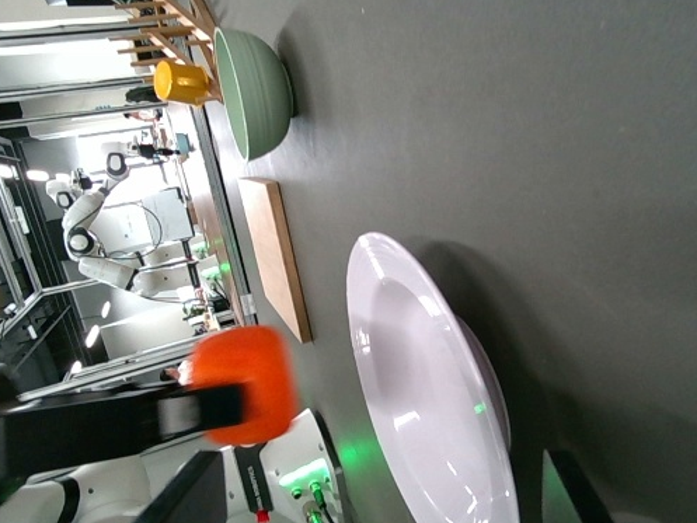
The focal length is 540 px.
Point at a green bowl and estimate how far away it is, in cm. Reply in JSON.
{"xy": [254, 79], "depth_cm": 50.6}
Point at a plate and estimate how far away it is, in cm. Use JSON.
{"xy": [435, 404], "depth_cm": 36.8}
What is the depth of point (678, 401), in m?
0.18
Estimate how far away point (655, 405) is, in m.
0.19
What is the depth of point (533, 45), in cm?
20.3
